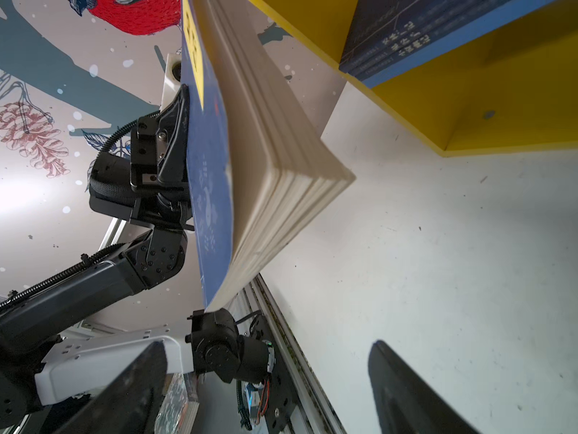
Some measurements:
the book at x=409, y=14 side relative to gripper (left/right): right
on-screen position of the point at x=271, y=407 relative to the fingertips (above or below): below
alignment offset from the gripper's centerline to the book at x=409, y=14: right 3.7 in, then up 4.9 in
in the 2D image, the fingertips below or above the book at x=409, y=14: below
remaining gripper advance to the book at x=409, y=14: 5.1 in
